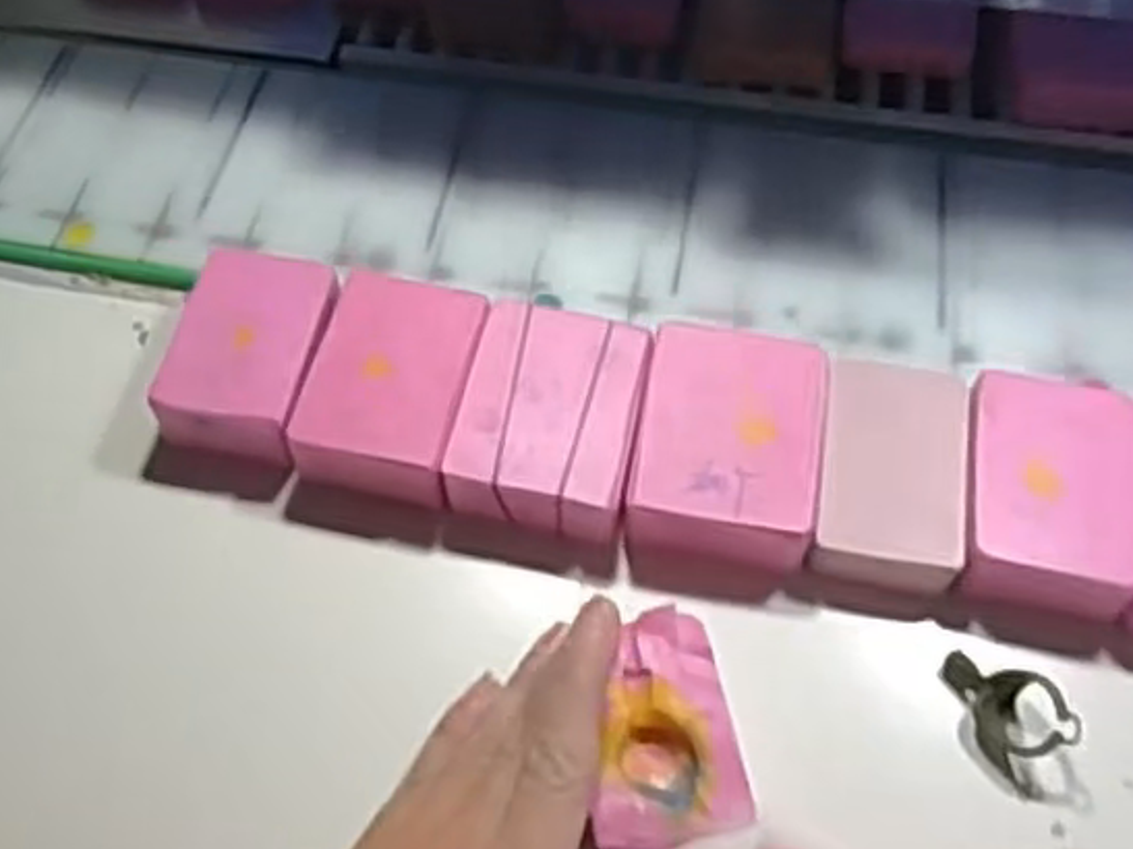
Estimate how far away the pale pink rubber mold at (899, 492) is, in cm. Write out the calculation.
Edge pixels: (907, 365), (884, 591)
True size ≈ 7.5 cm
Size in the image = √((907 − 884)² + (591 − 365)²) = 227 px
Focal length ≈ 1270 px
Distance = focal length × true size / size in the image = 1270 × 7.5 / 227 = 42.0 cm
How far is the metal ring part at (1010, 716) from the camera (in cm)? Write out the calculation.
Edge pixels: (938, 678), (1082, 735)
True size ≈ 4.6 cm
Size in the image = √((1082 − 938)² + (735 − 678)²) = 155 px
Distance = focal length × true size / size in the image = 1270 × 4.6 / 155 = 37.7 cm
